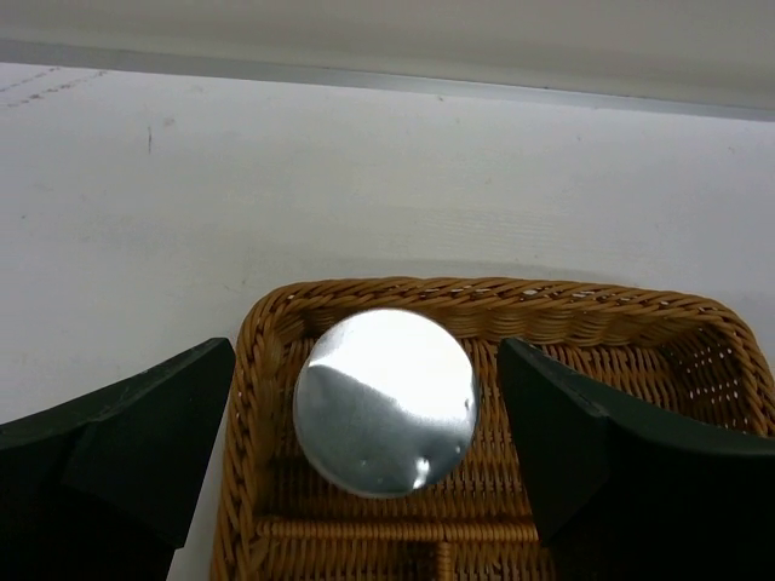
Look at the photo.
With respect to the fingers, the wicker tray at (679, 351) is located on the right.
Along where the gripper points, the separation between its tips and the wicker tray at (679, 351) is 0.08 meters.
